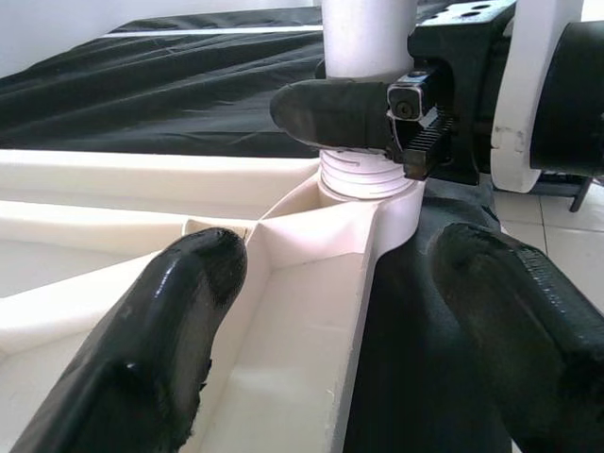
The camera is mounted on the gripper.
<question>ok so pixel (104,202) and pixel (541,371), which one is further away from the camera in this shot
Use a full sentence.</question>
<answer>Of pixel (104,202) and pixel (541,371), the camera is farther from pixel (104,202).</answer>
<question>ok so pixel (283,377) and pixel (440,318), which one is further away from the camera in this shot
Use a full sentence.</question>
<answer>Of pixel (283,377) and pixel (440,318), the camera is farther from pixel (440,318).</answer>
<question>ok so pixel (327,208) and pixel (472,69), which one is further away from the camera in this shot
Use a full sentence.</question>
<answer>Of pixel (327,208) and pixel (472,69), the camera is farther from pixel (327,208).</answer>
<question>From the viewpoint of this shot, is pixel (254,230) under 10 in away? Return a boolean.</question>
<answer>True</answer>
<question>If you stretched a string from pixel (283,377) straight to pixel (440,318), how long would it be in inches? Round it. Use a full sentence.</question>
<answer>The segment joining pixel (283,377) and pixel (440,318) has a length of 3 in.</answer>
